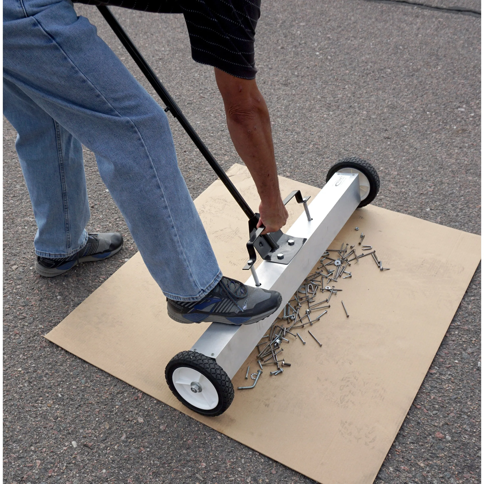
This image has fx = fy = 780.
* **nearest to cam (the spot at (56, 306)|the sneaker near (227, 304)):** the sneaker near (227, 304)
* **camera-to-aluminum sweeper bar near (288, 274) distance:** 220 cm
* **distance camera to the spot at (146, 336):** 228 cm
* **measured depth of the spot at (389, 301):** 230 cm
